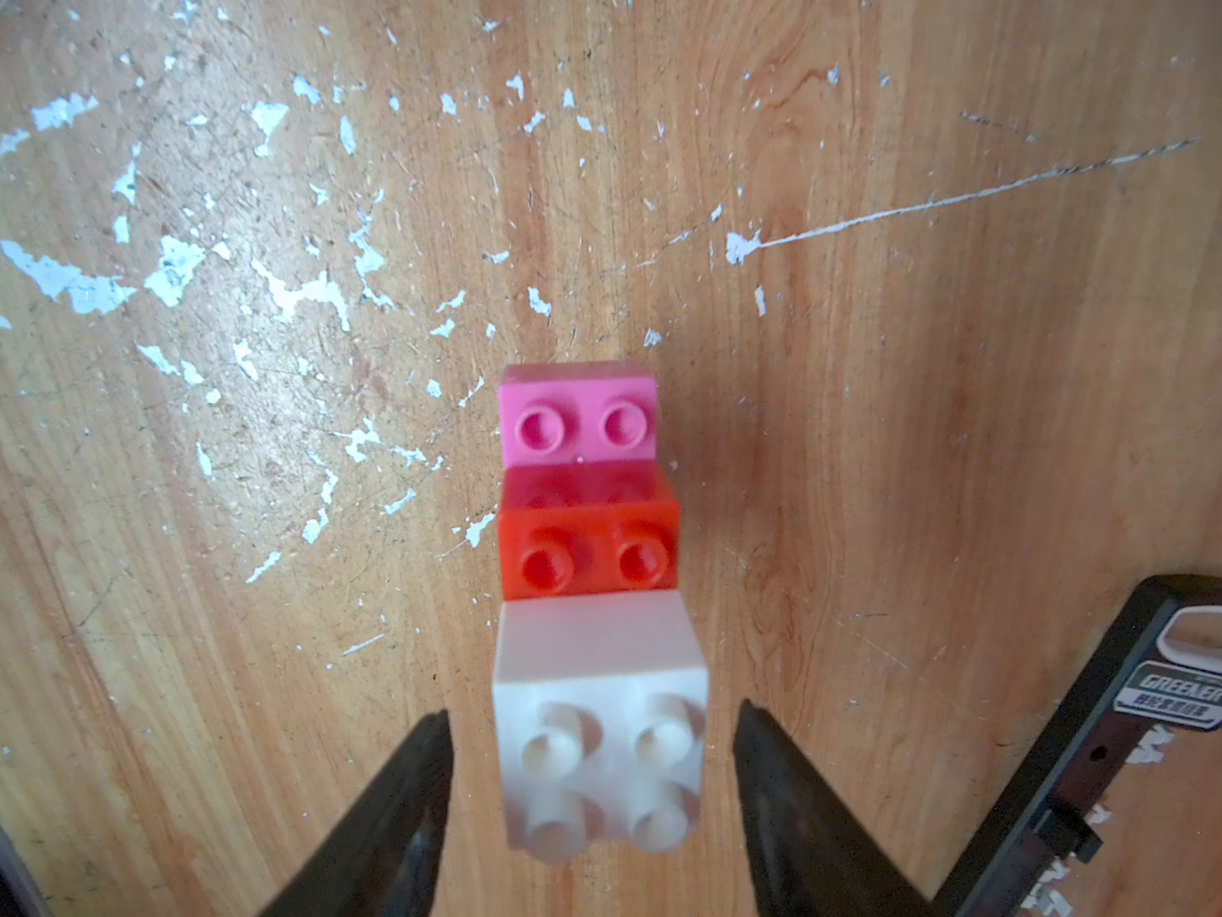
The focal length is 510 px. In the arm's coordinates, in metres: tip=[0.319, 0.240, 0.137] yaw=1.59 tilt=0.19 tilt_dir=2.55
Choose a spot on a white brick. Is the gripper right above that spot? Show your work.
White brick: pixel (599, 716)
Going straight down, the gripper lands at: (597, 739)
Error right in the image ≈ -0.002 m
Error up in the image ≈ 0.019 m
Image right, in the arm's axes = (cos(yaw), sin(yaw)) = (cos(1.59), sin(1.59)) = (-0.019, 1.000)
Image up, in the arm's axes = (-sin(yaw), cos(yaw)) = (-1.000, -0.019)
Move = error right * image right + error up * image up = -0.002 * (-0.019, 1.000) + 0.019 * (-1.000, -0.019) = (-0.019, -0.002) m
New position = tip + move = (0.319, 0.240) + (-0.019, -0.002) = (0.300, 0.238) m
Length of the move = sqrt((-0.019)^2 + (-0.002)^2) = 0.019 m
Lined up (within 0.02 m)? 0.019 < 0.02, so yes
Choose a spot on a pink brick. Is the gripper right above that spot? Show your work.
Pink brick: pixel (580, 414)
Going straight down, the gripper lands at: (597, 739)
Error right in the image ≈ -0.002 m
Error up in the image ≈ 0.052 m
Image right, in the arm's axes = (cos(yaw), sin(yaw)) = (cos(1.59), sin(1.59)) = (-0.019, 1.000)
Image up, in the arm's axes = (-sin(yaw), cos(yaw)) = (-1.000, -0.019)
Move = error right * image right + error up * image up = -0.002 * (-0.019, 1.000) + 0.052 * (-1.000, -0.019) = (-0.052, -0.003) m
New position = tip + move = (0.319, 0.240) + (-0.052, -0.003) = (0.267, 0.237) m
Length of the move = sqrt((-0.052)^2 + (-0.003)^2) = 0.052 m
Lined up (within 0.02 m)? 0.052 >= 0.02, so no
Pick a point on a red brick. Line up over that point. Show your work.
Red brick: pixel (592, 548)
Going straight down, the gripper lands at: (597, 739)
Error right in the image ≈ -0.001 m
Error up in the image ≈ 0.034 m
Image right, in the arm's axes = (cos(yaw), sin(yaw)) = (cos(1.59), sin(1.59)) = (-0.019, 1.000)
Image up, in the arm's axes = (-sin(yaw), cos(yaw)) = (-1.000, -0.019)
Move = error right * image right + error up * image up = -0.001 * (-0.019, 1.000) + 0.034 * (-1.000, -0.019) = (-0.034, -0.002) m
New position = tip + move = (0.319, 0.240) + (-0.034, -0.002) = (0.285, 0.238) m
Length of the move = sqrt((-0.034)^2 + (-0.002)^2) = 0.034 m
Lined up before the move (within 0.02 m)? 0.034 >= 0.02, so no
